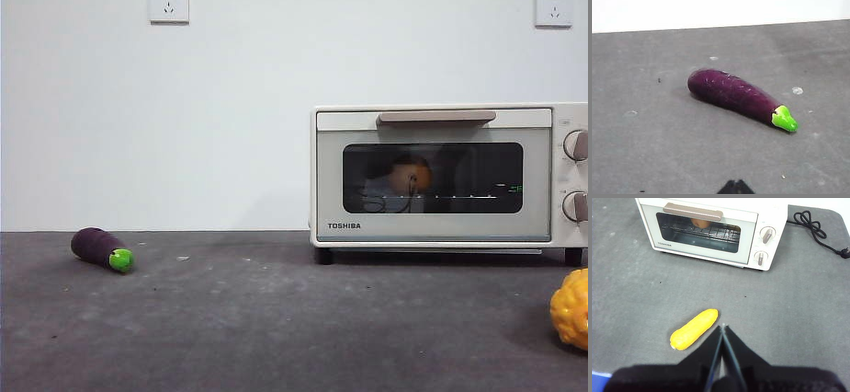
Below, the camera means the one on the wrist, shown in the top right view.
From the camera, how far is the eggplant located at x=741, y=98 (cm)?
about 38.7 cm
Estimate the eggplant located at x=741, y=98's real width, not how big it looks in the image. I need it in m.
about 0.039 m
